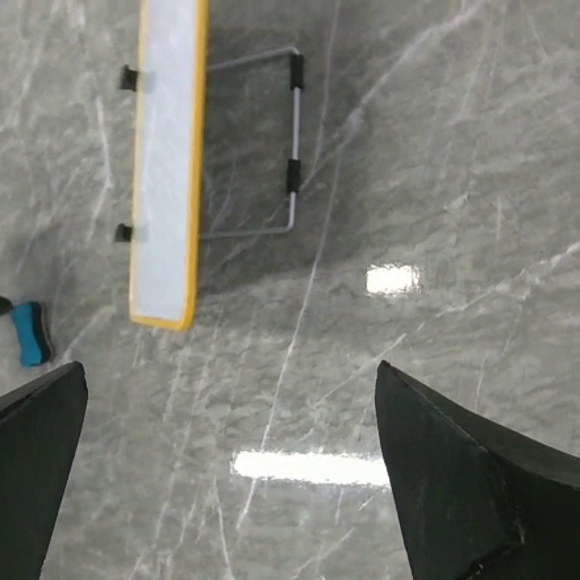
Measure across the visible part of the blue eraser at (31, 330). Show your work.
Physical size ≈ 7.1 cm
Edge pixels: (26, 302), (38, 364)
Size in pixels = √((38 - 26)² + (364 - 302)²) = 63 px
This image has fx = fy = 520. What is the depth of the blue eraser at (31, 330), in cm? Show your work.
Depth = focal length · physical size / size in pixels = 520 · 7.1 / 63 = 58.6 cm
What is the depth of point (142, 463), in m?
0.510
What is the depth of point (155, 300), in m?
0.320
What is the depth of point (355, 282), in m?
0.397
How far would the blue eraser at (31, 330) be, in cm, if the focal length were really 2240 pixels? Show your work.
Depth = focal length · physical size / size in pixels = 2240 · 7.1 / 63 = 252.4 cm
